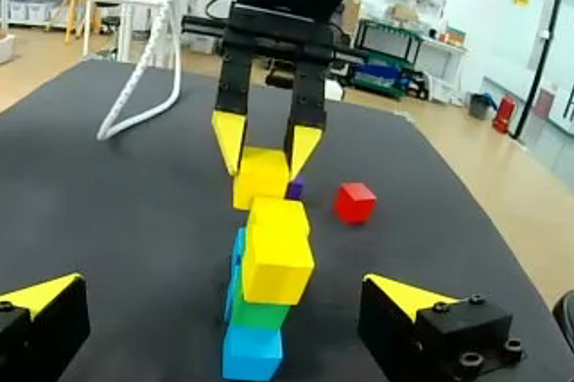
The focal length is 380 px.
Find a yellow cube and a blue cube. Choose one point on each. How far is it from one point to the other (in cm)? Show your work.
Yellow cube: pixel (264, 171), depth ≈ 23.4 cm
Blue cube: pixel (252, 350), depth ≈ 19.3 cm
Offset across the image ≈ 10.0 cm
Depth offset = 23.4 - 19.3 = 4.1 cm
Total distance = √(offset across the image² + depth offset²) = √(10.0² + 4.1²) = 10.8 cm
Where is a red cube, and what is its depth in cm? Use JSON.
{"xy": [356, 201], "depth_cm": 36.3}
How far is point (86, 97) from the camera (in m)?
0.54
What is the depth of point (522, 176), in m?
2.62
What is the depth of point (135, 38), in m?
3.73
